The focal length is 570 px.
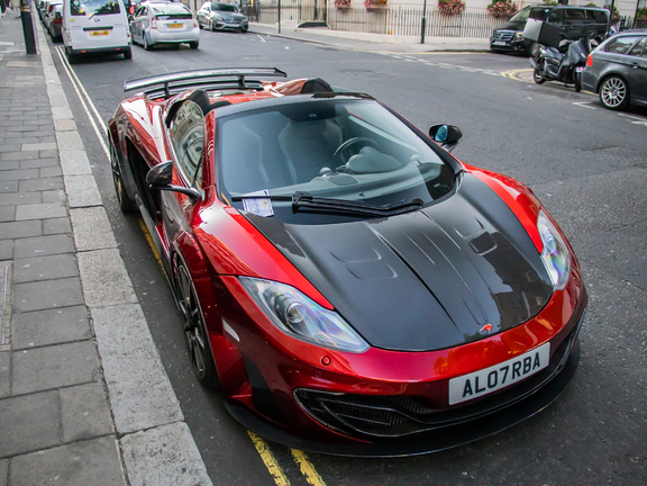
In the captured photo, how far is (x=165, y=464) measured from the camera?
2.38 metres

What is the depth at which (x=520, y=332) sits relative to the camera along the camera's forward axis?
2222mm

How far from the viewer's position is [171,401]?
2773mm

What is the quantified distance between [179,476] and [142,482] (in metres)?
0.14

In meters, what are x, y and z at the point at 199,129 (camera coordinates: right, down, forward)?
(-0.74, -0.67, 3.38)

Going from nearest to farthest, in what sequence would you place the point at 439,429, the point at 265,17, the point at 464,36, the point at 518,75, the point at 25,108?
the point at 439,429 → the point at 25,108 → the point at 518,75 → the point at 464,36 → the point at 265,17

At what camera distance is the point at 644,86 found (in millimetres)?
9678

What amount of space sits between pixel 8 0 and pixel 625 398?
75.8 m

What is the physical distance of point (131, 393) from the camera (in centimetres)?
281

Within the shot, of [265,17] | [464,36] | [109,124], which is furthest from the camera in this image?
[265,17]

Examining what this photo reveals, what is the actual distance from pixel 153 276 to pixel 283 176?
5.20 ft

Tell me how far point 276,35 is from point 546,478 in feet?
95.4

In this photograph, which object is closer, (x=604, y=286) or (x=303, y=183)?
(x=303, y=183)

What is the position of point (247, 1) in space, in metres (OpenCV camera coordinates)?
(-5.65, -17.99, 42.51)

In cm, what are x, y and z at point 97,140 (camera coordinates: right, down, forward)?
(-309, -141, 784)

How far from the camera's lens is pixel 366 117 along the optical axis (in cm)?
355

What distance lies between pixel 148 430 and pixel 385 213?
4.88 ft

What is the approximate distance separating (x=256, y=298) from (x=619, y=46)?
1045 cm

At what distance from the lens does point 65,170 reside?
6.37m

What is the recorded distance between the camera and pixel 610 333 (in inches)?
125

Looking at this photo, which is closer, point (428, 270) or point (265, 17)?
point (428, 270)

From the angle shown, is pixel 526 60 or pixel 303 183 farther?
pixel 526 60

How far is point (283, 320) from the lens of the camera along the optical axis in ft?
7.29
